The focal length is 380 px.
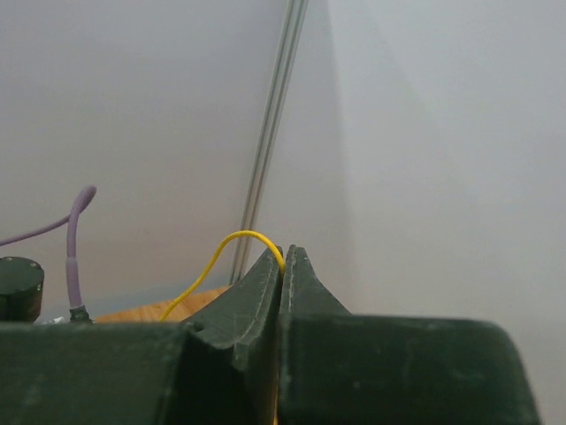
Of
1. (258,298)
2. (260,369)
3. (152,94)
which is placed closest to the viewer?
(260,369)

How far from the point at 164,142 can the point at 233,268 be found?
46.5 centimetres

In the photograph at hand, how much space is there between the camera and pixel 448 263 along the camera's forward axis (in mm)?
638

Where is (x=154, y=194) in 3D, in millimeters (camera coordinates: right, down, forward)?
(-300, -43, 899)

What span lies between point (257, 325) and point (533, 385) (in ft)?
2.122

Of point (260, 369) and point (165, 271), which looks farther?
point (165, 271)

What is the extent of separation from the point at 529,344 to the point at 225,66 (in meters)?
0.780

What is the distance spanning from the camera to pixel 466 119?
59.4 centimetres

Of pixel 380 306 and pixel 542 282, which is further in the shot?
pixel 380 306

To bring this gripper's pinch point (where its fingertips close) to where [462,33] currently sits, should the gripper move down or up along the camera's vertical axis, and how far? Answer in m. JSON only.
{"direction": "up", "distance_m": 0.301}

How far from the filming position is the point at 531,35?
0.511 metres

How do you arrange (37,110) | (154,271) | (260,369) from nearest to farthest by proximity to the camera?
1. (260,369)
2. (37,110)
3. (154,271)

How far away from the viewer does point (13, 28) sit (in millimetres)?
617

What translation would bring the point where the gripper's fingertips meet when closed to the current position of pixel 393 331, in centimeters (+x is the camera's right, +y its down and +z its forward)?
(1.0, -0.7, -11.6)

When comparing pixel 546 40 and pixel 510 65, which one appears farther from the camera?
pixel 510 65

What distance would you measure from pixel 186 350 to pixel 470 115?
0.652 metres

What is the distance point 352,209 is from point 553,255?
374mm

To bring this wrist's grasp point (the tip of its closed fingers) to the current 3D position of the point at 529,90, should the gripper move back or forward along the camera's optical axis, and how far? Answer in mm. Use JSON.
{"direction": "forward", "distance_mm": 370}

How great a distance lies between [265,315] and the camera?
0.085m

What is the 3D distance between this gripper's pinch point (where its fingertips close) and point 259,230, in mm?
935

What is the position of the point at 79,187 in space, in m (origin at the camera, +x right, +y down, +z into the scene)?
(-0.420, -0.052, 0.794)

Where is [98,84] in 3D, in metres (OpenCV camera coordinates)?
(-0.348, -0.242, 0.725)

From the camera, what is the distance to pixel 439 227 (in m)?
0.647

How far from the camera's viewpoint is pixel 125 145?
2.650 feet

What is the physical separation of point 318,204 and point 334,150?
13.3 cm

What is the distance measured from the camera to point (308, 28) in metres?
0.861

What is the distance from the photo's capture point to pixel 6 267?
0.368m
